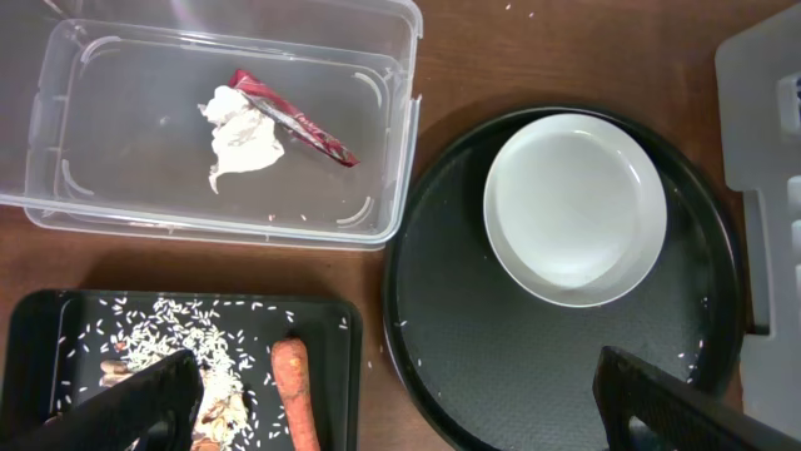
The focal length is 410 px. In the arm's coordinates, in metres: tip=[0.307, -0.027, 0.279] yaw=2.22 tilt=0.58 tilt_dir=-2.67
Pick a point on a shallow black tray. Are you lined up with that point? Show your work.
Shallow black tray: at (54, 313)
Going straight down, the gripper lands at: (365, 297)
Error right in the picture: about -0.261 m
Error up in the picture: about -0.013 m
Picture right, in the arm's axes = (cos(yaw), sin(yaw)) = (cos(2.22), sin(2.22)) = (-0.605, 0.797)
Picture up, in the arm's axes = (-sin(yaw), cos(yaw)) = (-0.797, -0.605)
Move = error right * picture right + error up * picture up = -0.261 * (-0.605, 0.797) + (-0.013) * (-0.797, -0.605) = (0.168, -0.200) m
Target = tip + move = (0.307, -0.027) + (0.168, -0.200) = (0.475, -0.227) m
Length of the move = sqrt(0.168^2 + (-0.200)^2) = 0.261 m
Lined up (within 0.02 m)? 0.261 >= 0.02, so no
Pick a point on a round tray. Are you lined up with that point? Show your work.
Round tray: at (496, 351)
Going straight down, the gripper lands at: (365, 297)
Error right in the picture: about 0.125 m
Error up in the picture: about -0.051 m
Picture right, in the arm's axes = (cos(yaw), sin(yaw)) = (cos(2.22), sin(2.22)) = (-0.605, 0.797)
Picture up, in the arm's axes = (-sin(yaw), cos(yaw)) = (-0.797, -0.605)
Move = error right * picture right + error up * picture up = 0.125 * (-0.605, 0.797) + (-0.051) * (-0.797, -0.605) = (-0.035, 0.130) m
Target = tip + move = (0.307, -0.027) + (-0.035, 0.130) = (0.272, 0.103) m
Length of the move = sqrt((-0.035)^2 + 0.130^2) = 0.135 m
Lined up (within 0.02 m)? 0.135 >= 0.02, so no
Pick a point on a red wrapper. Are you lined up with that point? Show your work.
Red wrapper: at (282, 112)
Going straight down, the gripper lands at: (365, 297)
Error right in the picture: about -0.075 m
Error up in the picture: about 0.160 m
Picture right, in the arm's axes = (cos(yaw), sin(yaw)) = (cos(2.22), sin(2.22)) = (-0.605, 0.797)
Picture up, in the arm's axes = (-sin(yaw), cos(yaw)) = (-0.797, -0.605)
Move = error right * picture right + error up * picture up = -0.075 * (-0.605, 0.797) + 0.160 * (-0.797, -0.605) = (-0.082, -0.157) m
Target = tip + move = (0.307, -0.027) + (-0.082, -0.157) = (0.225, -0.184) m
Length of the move = sqrt((-0.082)^2 + (-0.157)^2) = 0.177 m
Lined up (within 0.02 m)? 0.177 >= 0.02, so no
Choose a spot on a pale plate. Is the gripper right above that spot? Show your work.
Pale plate: at (573, 194)
Going straight down, the gripper lands at: (365, 297)
Error right in the picture: about 0.207 m
Error up in the picture: about 0.103 m
Picture right, in the arm's axes = (cos(yaw), sin(yaw)) = (cos(2.22), sin(2.22)) = (-0.605, 0.797)
Picture up, in the arm's axes = (-sin(yaw), cos(yaw)) = (-0.797, -0.605)
Move = error right * picture right + error up * picture up = 0.207 * (-0.605, 0.797) + 0.103 * (-0.797, -0.605) = (-0.207, 0.103) m
Target = tip + move = (0.307, -0.027) + (-0.207, 0.103) = (0.100, 0.076) m
Length of the move = sqrt((-0.207)^2 + 0.103^2) = 0.231 m
Lined up (within 0.02 m)? 0.231 >= 0.02, so no
